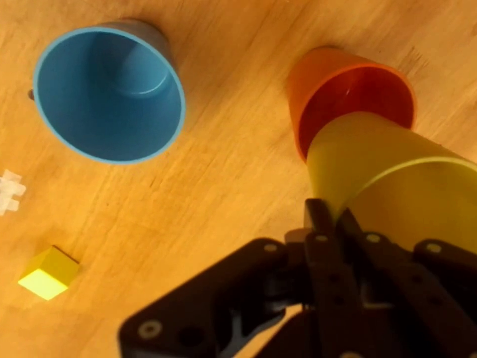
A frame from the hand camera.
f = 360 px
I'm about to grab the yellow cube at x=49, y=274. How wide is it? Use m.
roughly 0.04 m
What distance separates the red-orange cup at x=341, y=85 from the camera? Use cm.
I'd estimate 29 cm.
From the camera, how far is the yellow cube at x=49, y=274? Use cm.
Around 33 cm.
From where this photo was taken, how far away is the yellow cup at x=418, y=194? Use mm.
I'd say 202 mm.
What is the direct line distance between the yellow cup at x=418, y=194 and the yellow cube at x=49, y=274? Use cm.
32 cm
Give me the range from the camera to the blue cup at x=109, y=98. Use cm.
About 26 cm from the camera.
